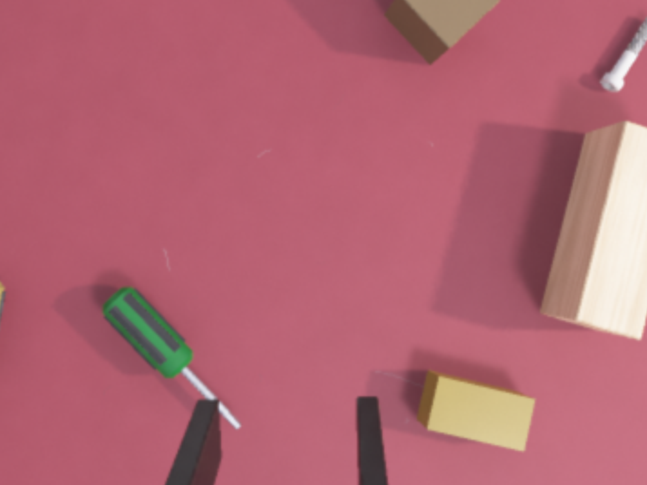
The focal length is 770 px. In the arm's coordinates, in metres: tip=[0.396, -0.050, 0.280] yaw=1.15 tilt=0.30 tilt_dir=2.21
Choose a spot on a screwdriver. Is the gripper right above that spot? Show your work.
Screwdriver: pixel (154, 339)
Spot straight below the gripper: (242, 305)
Offset right in the image ~ -0.048 m
Offset up in the image ~ -0.015 m
Image right, in the arm's axes = (cos(yaw), sin(yaw)) = (cos(1.15), sin(1.15)) = (0.408, 0.913)
Image up, in the arm's axes = (-sin(yaw), cos(yaw)) = (-0.913, 0.408)
Move = offset right * image right + offset up * image up = -0.048 * (0.408, 0.913) + (-0.015) * (-0.913, 0.408) = (-0.006, -0.050) m
New position = tip + move = (0.396, -0.050) + (-0.006, -0.050) = (0.390, -0.100) m
Length of the move = sqrt((-0.006)**2 + (-0.050)**2) = 0.050 m
Lined up (within 0.02 m)? 0.050 >= 0.02, so no
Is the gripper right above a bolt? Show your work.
Bolt: pixel (629, 55)
Spot straight below the gripper: (242, 305)
Offset right in the image ~ 0.239 m
Offset up in the image ~ 0.149 m
Image right, in the arm's axes = (cos(yaw), sin(yaw)) = (cos(1.15), sin(1.15)) = (0.408, 0.913)
Image up, in the arm's axes = (-sin(yaw), cos(yaw)) = (-0.913, 0.408)
Move = offset right * image right + offset up * image up = 0.239 * (0.408, 0.913) + 0.149 * (-0.913, 0.408) = (-0.039, 0.279) m
New position = tip + move = (0.396, -0.050) + (-0.039, 0.279) = (0.357, 0.229) m
Length of the move = sqrt((-0.039)**2 + 0.279**2) = 0.282 m
Lined up (within 0.02 m)? 0.282 >= 0.02, so no
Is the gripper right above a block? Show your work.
Block: pixel (475, 409)
Spot straight below the gripper: (242, 305)
Offset right in the image ~ 0.129 m
Offset up in the image ~ -0.061 m
Image right, in the arm's axes = (cos(yaw), sin(yaw)) = (cos(1.15), sin(1.15)) = (0.408, 0.913)
Image up, in the arm's axes = (-sin(yaw), cos(yaw)) = (-0.913, 0.408)
Move = offset right * image right + offset up * image up = 0.129 * (0.408, 0.913) + (-0.061) * (-0.913, 0.408) = (0.108, 0.093) m
New position = tip + move = (0.396, -0.050) + (0.108, 0.093) = (0.504, 0.043) m
Length of the move = sqrt(0.108**2 + 0.093**2) = 0.143 m
Lined up (within 0.02 m)? 0.143 >= 0.02, so no
